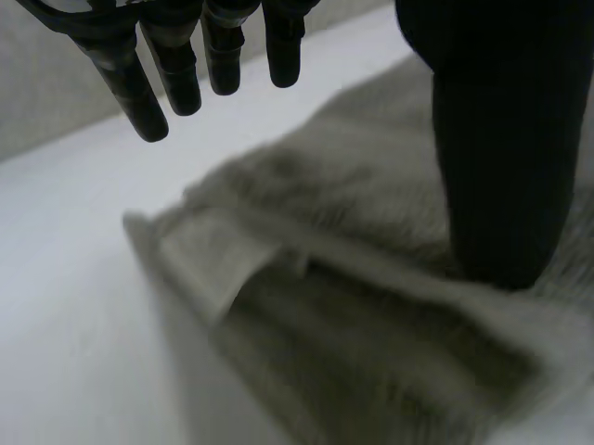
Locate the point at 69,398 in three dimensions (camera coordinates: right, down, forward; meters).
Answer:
(-0.166, 0.125, 0.261)

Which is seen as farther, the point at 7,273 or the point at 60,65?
the point at 60,65

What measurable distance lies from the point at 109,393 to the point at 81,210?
234 mm

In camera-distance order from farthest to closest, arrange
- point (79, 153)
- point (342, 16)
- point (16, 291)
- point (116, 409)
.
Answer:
1. point (342, 16)
2. point (79, 153)
3. point (16, 291)
4. point (116, 409)

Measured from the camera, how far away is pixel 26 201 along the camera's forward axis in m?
0.438

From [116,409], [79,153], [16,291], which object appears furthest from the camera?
[79,153]

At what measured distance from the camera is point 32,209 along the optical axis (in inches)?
16.78

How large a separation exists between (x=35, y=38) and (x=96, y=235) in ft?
1.129

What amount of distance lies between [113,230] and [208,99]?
28.6 centimetres

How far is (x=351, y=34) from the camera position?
27.85 inches

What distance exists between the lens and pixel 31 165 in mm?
506

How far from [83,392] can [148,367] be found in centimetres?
4.7

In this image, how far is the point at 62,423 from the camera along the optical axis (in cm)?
24.9

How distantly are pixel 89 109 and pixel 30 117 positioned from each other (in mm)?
81

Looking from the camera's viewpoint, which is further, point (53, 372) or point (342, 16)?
point (342, 16)

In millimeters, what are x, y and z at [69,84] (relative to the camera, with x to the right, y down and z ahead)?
(-350, -216, 553)

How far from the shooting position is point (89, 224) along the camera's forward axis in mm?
395

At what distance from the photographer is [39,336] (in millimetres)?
300

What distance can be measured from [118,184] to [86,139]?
0.161 m

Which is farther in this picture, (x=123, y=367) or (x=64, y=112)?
(x=64, y=112)

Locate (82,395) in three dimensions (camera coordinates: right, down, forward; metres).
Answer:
(-0.156, 0.123, 0.262)

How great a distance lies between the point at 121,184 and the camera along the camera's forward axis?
439 mm

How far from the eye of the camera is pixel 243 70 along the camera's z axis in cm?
64.7
